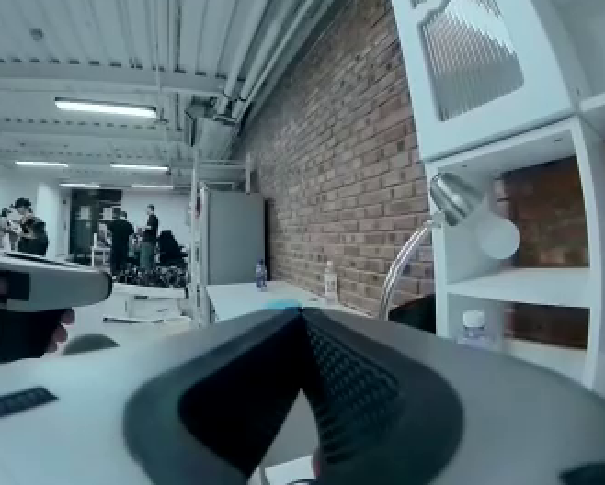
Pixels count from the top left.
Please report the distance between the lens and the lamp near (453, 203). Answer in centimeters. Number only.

29.5

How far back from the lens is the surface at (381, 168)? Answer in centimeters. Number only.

109.0

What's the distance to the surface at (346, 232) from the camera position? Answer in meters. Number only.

1.372

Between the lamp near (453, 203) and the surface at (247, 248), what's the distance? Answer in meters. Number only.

2.186

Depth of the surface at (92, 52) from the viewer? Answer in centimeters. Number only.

196.7

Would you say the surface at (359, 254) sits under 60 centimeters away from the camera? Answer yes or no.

no

